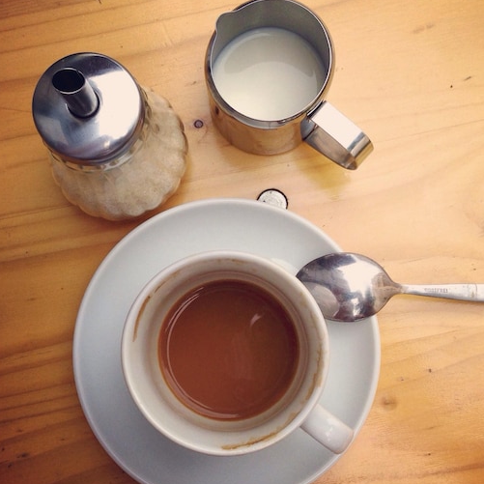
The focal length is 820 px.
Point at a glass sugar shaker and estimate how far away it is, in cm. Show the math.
Position in the image: (108, 137)
Edges: (54, 64), (158, 205)
Apparent size = √((158 - 54)² + (205 - 64)²) = 175 px
Actual size ≈ 7.8 cm
Depth = focal length · actual size / apparent size = 820 · 7.8 / 175 = 36.5 cm
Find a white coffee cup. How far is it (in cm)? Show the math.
Position in the image: (245, 427)
Edges: (135, 299), (350, 439)
Apparent size = √((350 - 135)² + (439 - 299)²) = 257 px
Actual size ≈ 11.2 cm
Depth = focal length · actual size / apparent size = 820 · 11.2 / 257 = 35.7 cm
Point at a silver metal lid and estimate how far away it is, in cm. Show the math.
Position in the image: (88, 108)
Edges: (56, 62), (119, 154)
Apparent size = √((119 - 56)² + (154 - 62)²) = 112 px
Actual size ≈ 4.9 cm
Depth = focal length · actual size / apparent size = 820 · 4.9 / 112 = 35.9 cm
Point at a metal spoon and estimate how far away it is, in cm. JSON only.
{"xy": [376, 287], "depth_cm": 40.7}
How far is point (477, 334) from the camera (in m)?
0.43
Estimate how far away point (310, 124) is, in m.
0.39
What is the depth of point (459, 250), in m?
0.43
